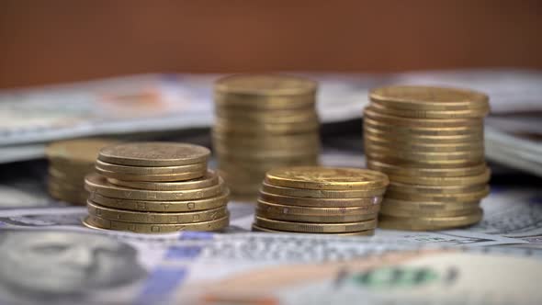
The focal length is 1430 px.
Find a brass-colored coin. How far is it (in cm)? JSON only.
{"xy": [155, 228], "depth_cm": 25.9}
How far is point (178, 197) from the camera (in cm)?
26.0
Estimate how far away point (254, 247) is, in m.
0.24
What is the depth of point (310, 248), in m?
0.24
